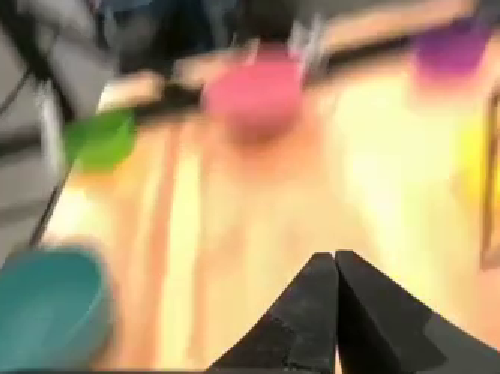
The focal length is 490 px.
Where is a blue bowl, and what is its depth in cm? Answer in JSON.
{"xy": [32, 325], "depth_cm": 50.0}
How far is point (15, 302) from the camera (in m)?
0.500
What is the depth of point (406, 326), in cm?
7.0
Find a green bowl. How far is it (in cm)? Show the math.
Pixel: (98, 137)
Opposite edges: (64, 153), (133, 133)
Apparent size = sqrt((133 - 64)^2 + (153 - 133)^2) = 72 px
Real size ≈ 10.9 cm
Depth = focal length * real size / apparent size = 490 * 10.9 / 72 = 74.2 cm
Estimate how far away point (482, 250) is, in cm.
45.6
